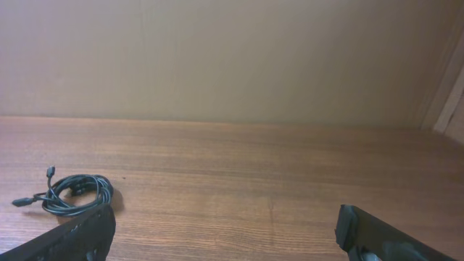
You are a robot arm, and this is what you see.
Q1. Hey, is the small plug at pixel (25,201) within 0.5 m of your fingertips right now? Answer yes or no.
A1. Yes.

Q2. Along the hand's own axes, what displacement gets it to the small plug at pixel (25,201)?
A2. Left: 0.299 m, down: 0.165 m, forward: 0.190 m.

